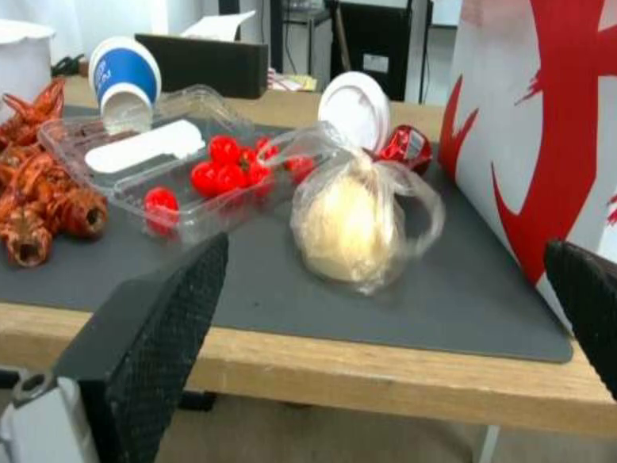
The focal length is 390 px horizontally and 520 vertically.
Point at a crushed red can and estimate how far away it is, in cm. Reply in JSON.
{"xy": [407, 147], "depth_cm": 44.5}
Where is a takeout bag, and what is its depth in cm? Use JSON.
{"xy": [587, 132], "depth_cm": 24.8}
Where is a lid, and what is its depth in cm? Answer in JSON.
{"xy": [354, 104], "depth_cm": 46.6}
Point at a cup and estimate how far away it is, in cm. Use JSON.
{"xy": [124, 72], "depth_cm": 51.2}
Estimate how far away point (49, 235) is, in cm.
30.3
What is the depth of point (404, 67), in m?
2.71
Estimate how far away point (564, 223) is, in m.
0.27
